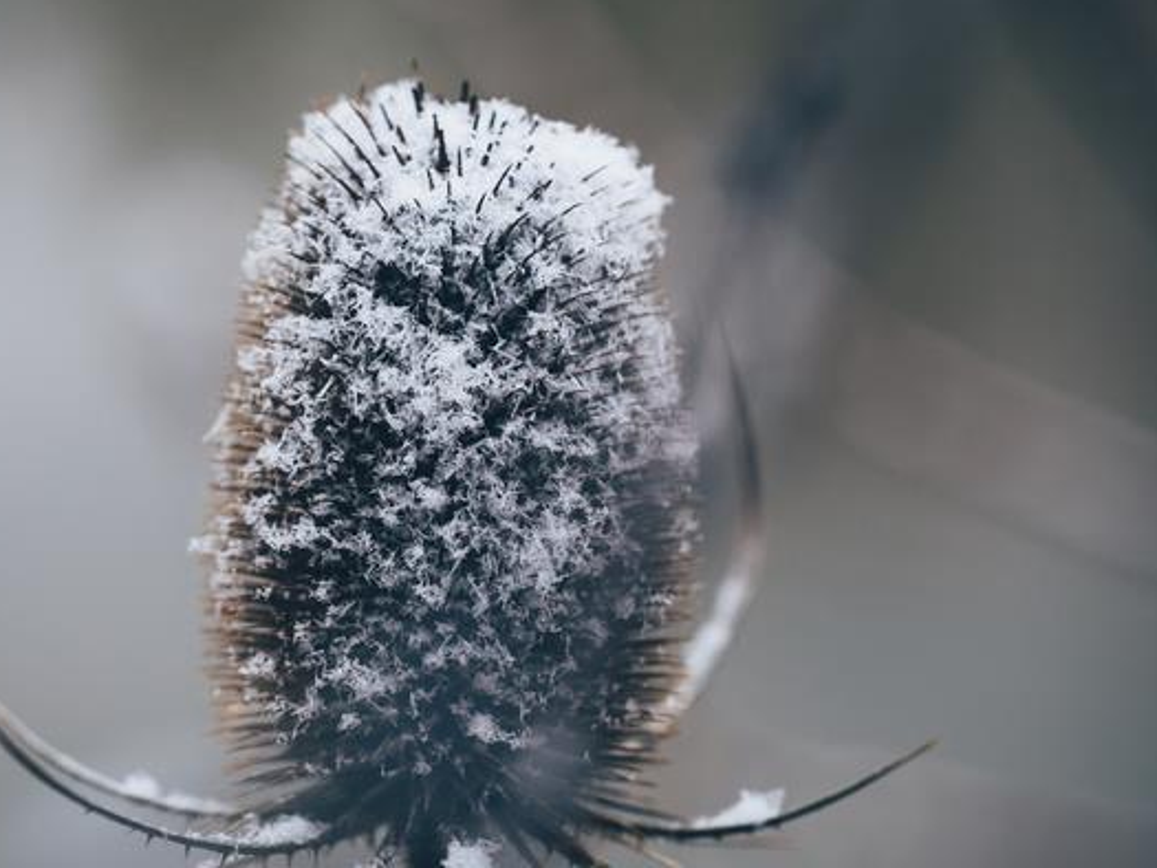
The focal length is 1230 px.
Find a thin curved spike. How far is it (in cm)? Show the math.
Pixel: (739, 560)
Opposite edges: (682, 719), (721, 331)
Apparent span = sqrt((721 - 682)^2 + (719 - 331)^2) = 390 px
True span ≈ 3.6 cm
Distance = focal length * true span / apparent span = 1230 * 3.6 / 390 = 11.4 cm
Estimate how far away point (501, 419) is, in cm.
9.7
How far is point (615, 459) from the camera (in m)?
0.101
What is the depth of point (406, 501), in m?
0.096
